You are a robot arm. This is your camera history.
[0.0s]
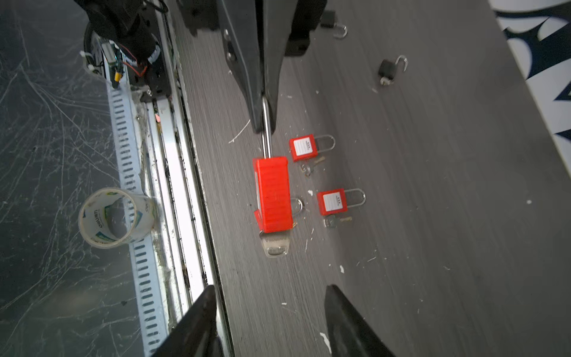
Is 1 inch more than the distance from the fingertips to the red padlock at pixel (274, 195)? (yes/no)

no

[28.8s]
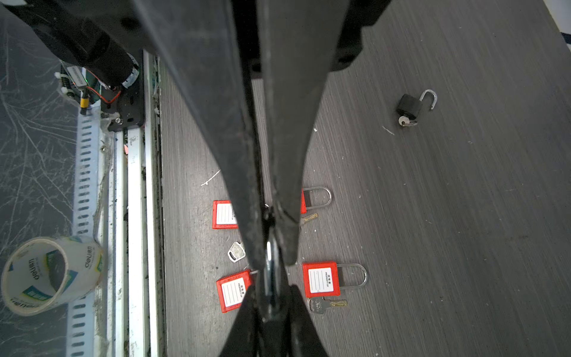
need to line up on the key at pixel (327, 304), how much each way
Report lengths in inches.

right by 3.1; down by 7.0

